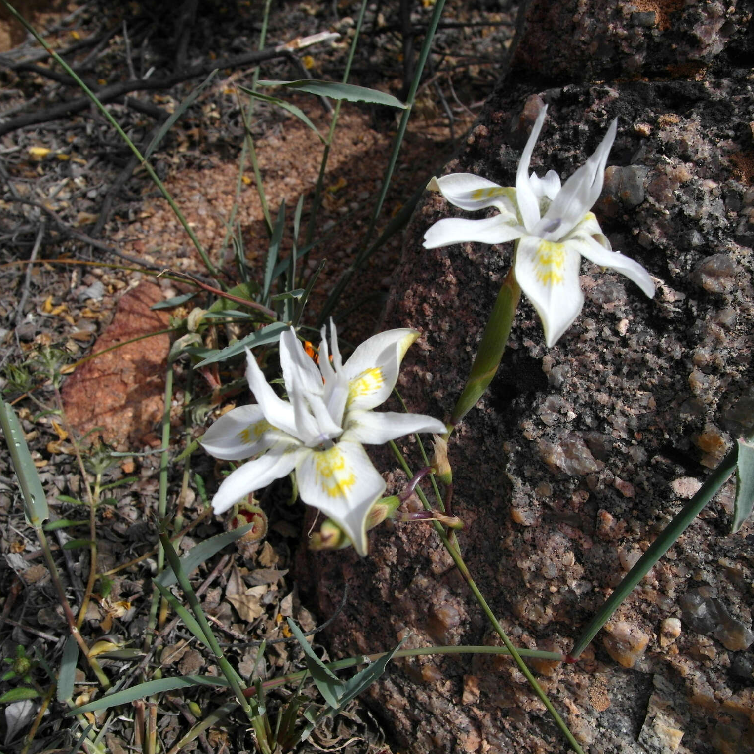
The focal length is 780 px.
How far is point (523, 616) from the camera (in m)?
0.231
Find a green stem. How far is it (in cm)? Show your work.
Location: (161, 500)
Opposite edges: (145, 650), (169, 365)
Size in pixels = √((169 - 145)² + (650 - 365)²) = 286 px
Actual size ≈ 10.0 cm
Depth = focal length × actual size / size in pixels = 780 × 10.0 / 286 = 27.3 cm
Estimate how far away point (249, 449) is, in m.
0.191
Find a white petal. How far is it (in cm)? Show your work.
Location: (523, 178)
Opposite edges: (525, 228), (544, 106)
Size in pixels = √((544 - 525)² + (228 - 106)²) = 123 px
Actual size ≈ 3.0 cm
Depth = focal length × actual size / size in pixels = 780 × 3.0 / 123 = 19.0 cm
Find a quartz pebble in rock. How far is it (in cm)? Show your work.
Location: (714, 619)
Opposite edges: (683, 596), (749, 646)
Size in pixels = √((749 - 683)² + (646 - 596)²) = 83 px
Actual size ≈ 2.2 cm
Depth = focal length × actual size / size in pixels = 780 × 2.2 / 83 = 20.7 cm
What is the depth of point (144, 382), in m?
0.317
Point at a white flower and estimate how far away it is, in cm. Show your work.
Location: (319, 427)
Opposite edges: (214, 506), (418, 337)
Size in pixels = √((418 - 214)² + (506 - 337)²) = 265 px
Actual size ≈ 6.3 cm
Depth = focal length × actual size / size in pixels = 780 × 6.3 / 265 = 18.5 cm
